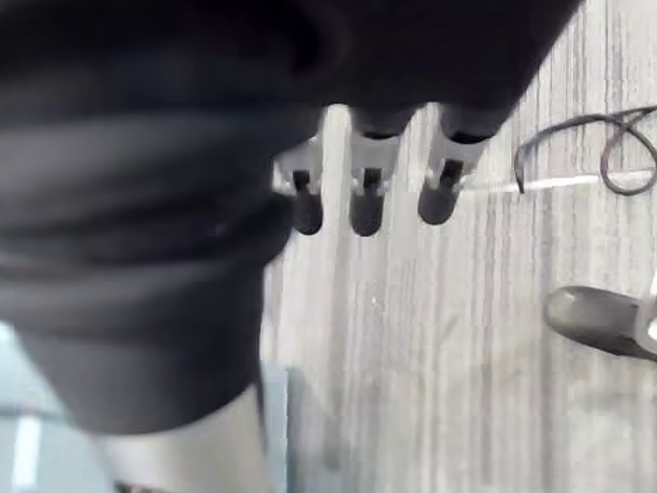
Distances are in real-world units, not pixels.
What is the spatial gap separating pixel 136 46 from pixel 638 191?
0.622 metres

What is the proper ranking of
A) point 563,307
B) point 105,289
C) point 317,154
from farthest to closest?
1. point 563,307
2. point 317,154
3. point 105,289

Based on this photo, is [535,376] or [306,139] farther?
[535,376]

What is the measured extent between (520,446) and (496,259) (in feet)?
0.792

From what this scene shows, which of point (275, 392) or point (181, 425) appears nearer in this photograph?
point (181, 425)

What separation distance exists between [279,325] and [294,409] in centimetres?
13.4

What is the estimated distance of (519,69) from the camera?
6.6cm

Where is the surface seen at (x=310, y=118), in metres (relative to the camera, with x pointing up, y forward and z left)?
(0.017, 0.060, 0.002)

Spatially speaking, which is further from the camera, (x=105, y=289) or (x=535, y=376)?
(x=535, y=376)

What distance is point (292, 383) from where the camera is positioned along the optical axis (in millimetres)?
653

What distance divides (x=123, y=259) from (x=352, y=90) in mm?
38

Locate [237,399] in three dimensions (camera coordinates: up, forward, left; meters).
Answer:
(-0.023, 0.062, 0.013)

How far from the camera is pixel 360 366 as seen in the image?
0.610 metres

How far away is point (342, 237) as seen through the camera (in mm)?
673

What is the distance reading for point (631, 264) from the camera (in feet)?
1.612

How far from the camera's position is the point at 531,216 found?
0.559 m

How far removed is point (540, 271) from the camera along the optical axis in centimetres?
53.6

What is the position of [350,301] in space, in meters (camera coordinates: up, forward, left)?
(-0.085, 0.641, -0.034)

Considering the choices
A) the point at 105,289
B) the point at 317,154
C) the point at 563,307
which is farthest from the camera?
the point at 563,307

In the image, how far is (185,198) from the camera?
0.049 meters

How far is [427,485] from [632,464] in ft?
0.801

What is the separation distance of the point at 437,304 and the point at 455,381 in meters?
0.108

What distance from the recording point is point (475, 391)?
0.535m
